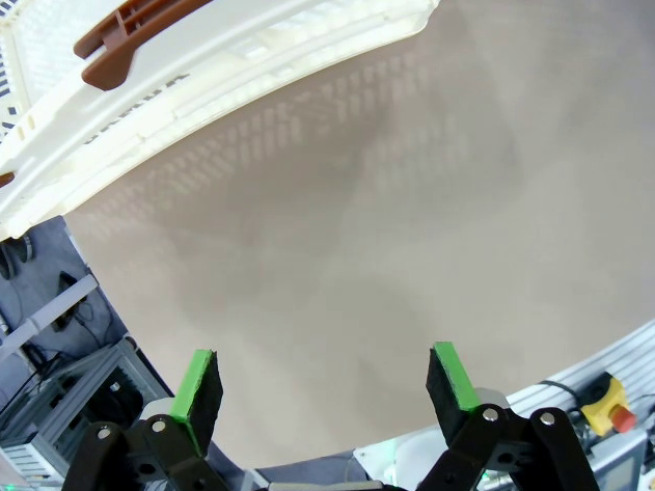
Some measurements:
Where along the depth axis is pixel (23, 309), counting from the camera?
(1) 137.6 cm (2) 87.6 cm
(1)
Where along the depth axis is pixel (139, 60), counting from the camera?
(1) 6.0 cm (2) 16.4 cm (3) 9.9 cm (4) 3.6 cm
(3)
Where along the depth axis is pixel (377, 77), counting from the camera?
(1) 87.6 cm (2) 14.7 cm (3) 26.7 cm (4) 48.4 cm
(3)
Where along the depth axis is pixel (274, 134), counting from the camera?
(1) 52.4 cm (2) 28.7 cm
(2)
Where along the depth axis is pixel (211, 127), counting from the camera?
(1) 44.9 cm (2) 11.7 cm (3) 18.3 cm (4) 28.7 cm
(4)
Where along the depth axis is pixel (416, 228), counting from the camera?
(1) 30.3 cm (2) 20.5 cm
(1)
